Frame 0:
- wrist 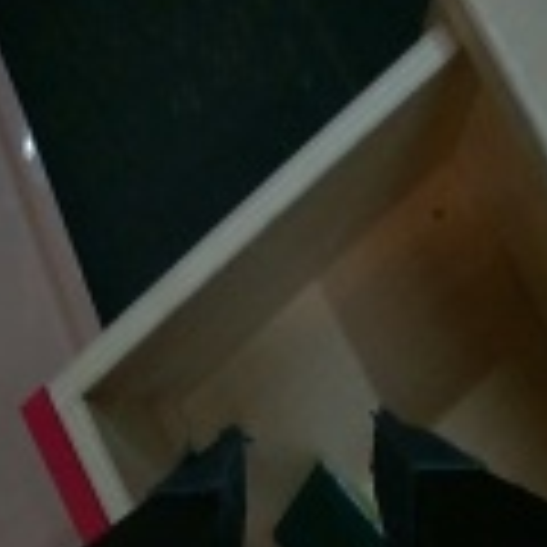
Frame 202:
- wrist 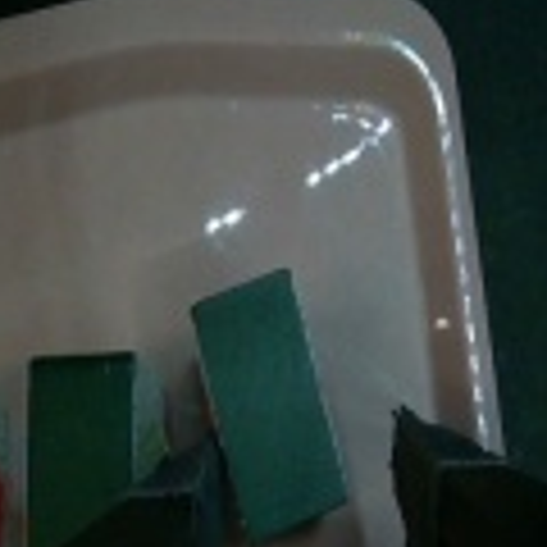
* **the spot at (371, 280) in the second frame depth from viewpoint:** 16.9 cm.
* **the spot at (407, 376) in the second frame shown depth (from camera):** 16.4 cm.
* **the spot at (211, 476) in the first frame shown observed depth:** 11.8 cm.
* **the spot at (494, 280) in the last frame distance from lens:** 16.7 cm.
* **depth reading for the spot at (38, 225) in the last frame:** 16.9 cm.
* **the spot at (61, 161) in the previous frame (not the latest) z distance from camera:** 22.4 cm.
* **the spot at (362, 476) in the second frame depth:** 15.9 cm.
